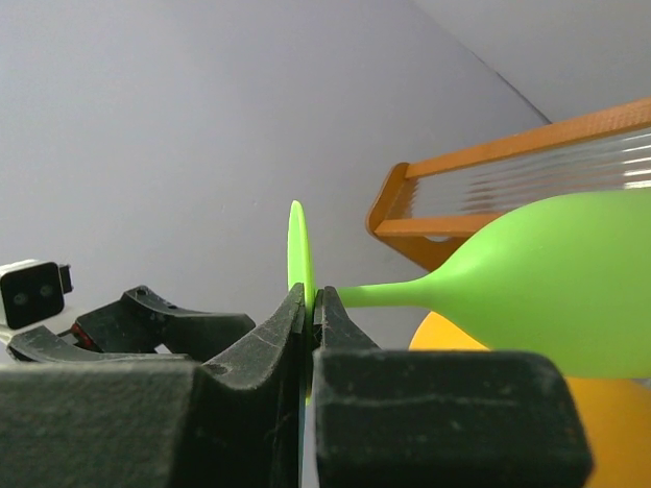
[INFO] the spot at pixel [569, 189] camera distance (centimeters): 30.2
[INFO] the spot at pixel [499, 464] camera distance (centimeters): 2.9
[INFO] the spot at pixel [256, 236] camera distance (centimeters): 69.1
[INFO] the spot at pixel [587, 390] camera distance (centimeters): 23.9
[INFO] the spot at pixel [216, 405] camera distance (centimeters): 3.8
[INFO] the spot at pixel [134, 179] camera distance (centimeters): 62.9
